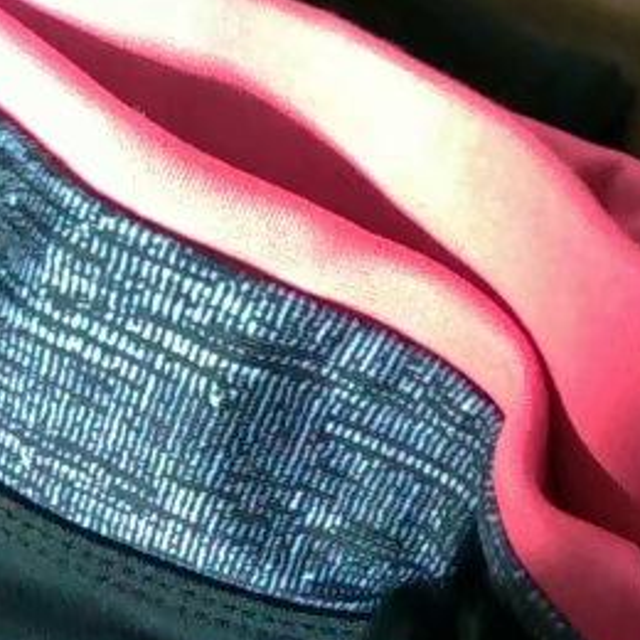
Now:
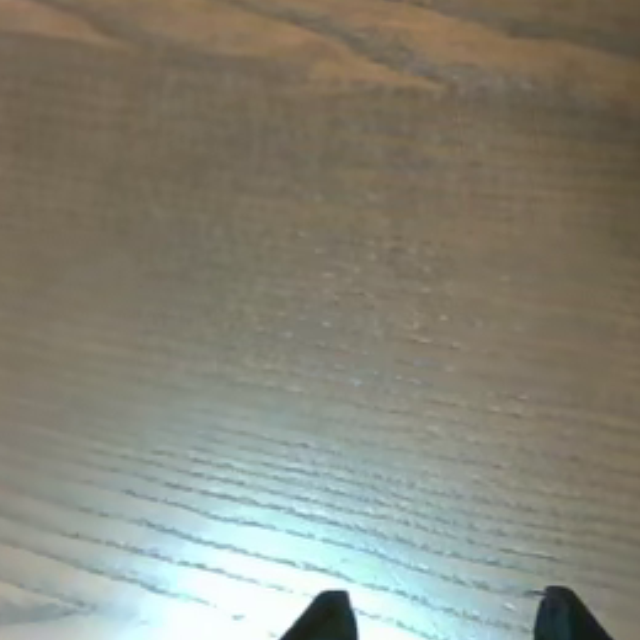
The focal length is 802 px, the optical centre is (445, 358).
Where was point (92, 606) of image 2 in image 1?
out of view
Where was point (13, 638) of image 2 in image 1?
out of view
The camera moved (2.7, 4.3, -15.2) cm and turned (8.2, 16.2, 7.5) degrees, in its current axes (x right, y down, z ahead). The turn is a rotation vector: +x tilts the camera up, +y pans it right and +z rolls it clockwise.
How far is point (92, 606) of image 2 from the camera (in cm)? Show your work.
In image 1: out of view, so can't triangulate
Depth by eye ≈ 25.3 cm
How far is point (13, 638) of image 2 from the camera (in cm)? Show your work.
In image 1: out of view, so can't triangulate
Depth by eye ≈ 25.5 cm
